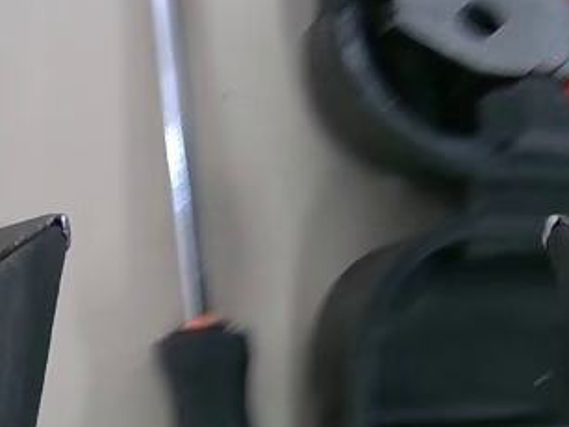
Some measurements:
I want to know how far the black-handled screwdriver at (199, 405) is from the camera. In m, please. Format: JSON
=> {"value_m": 0.150}
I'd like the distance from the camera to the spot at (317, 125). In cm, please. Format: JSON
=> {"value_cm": 17.8}
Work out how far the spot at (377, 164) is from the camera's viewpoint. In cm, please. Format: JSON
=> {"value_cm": 17.7}
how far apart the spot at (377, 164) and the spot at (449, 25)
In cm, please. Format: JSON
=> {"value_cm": 3.6}
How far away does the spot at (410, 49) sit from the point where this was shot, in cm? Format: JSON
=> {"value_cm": 16.5}
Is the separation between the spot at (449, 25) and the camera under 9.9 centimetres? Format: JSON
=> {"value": false}
